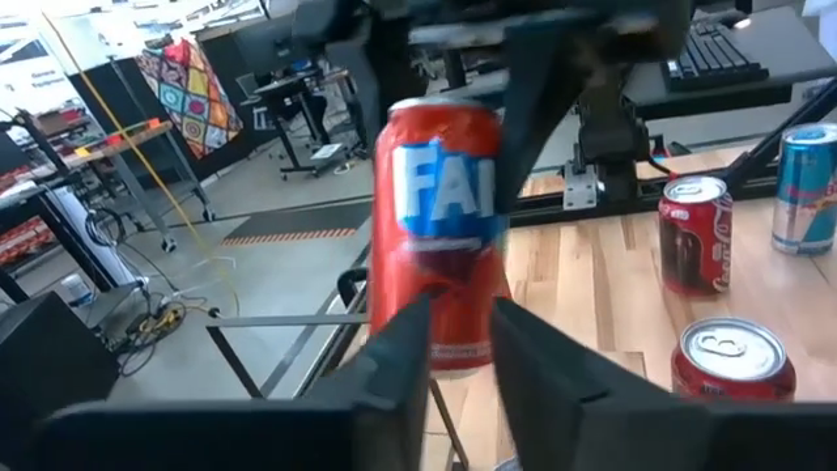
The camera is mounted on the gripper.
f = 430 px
> Which side of the red Coke can at pixel [730, 361] is the red cola can at pixel [437, 223] on, right or left?
Left.
> Looking through the back of a transparency of this image, is the red cola can at pixel [437, 223] on the left or right of the red Coke can at pixel [730, 361]?
Right.
> If a depth cutoff kept only the closer of the red cola can at pixel [437, 223] and the red Coke can at pixel [730, 361], would the red cola can at pixel [437, 223] be cut out?
No.
> A list sorted from nearest to farthest from the camera puts the red cola can at pixel [437, 223] before the red Coke can at pixel [730, 361]. Is that order wrong or correct?
Correct.
